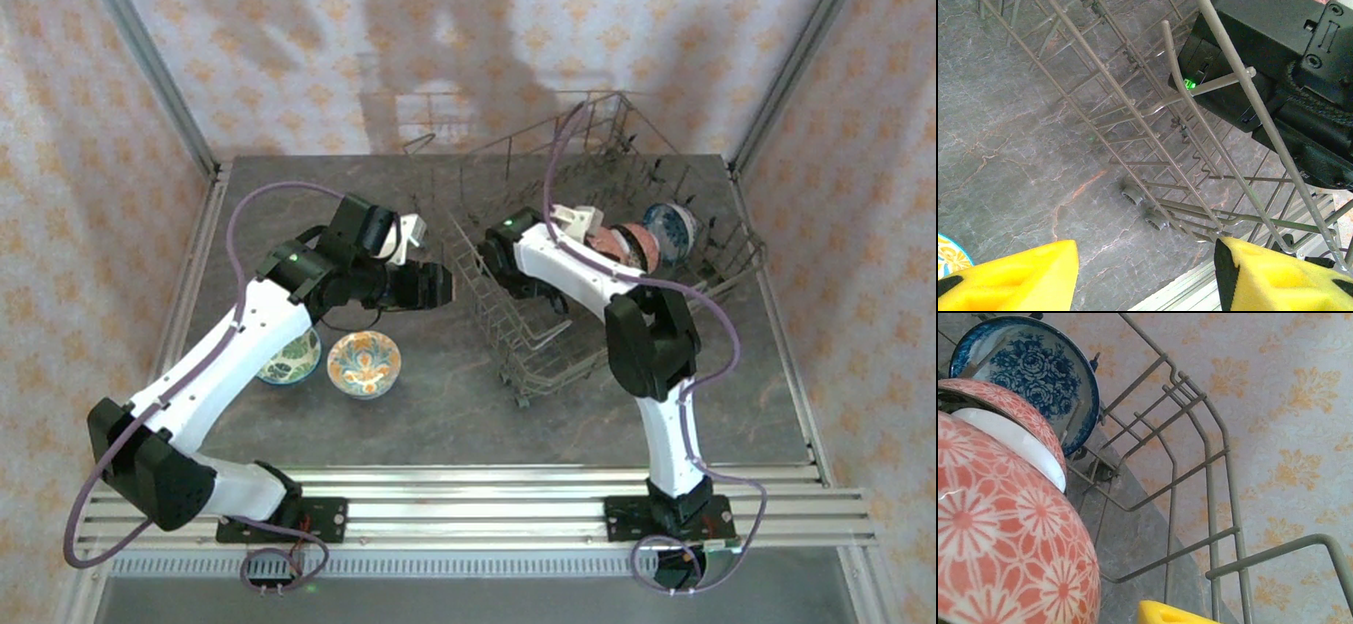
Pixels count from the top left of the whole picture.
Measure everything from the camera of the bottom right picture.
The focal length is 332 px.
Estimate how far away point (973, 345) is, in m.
0.241
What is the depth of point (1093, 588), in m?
0.082
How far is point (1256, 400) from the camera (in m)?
0.406
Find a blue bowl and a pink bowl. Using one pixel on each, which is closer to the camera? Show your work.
Blue bowl: at (1030, 365), depth ≈ 28.2 cm
Pink bowl: at (950, 512), depth ≈ 5.8 cm
Comparison: 5.8 < 28.2
Answer: pink bowl
